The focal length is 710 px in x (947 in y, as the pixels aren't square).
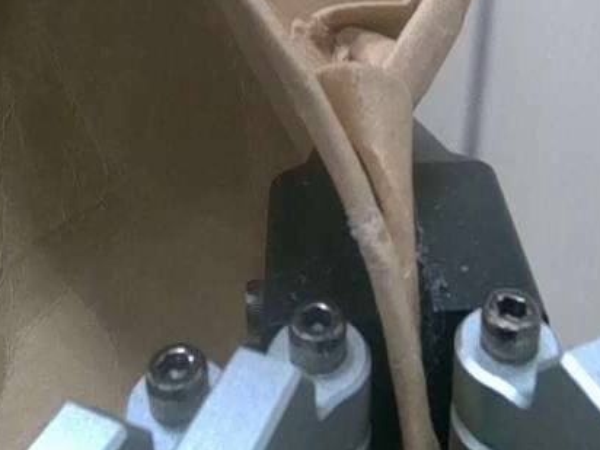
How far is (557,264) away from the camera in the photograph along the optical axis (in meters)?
0.96

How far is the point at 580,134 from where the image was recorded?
92.4 cm

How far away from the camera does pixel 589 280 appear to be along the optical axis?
0.93 meters

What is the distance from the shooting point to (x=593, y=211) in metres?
0.92

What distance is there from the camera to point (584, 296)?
3.068ft
